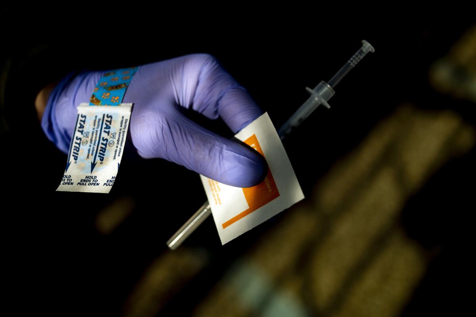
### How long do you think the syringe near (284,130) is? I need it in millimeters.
Approx. 153 millimetres

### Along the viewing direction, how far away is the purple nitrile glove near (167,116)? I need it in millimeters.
Approx. 178 millimetres

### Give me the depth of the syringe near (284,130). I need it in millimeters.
Approx. 185 millimetres

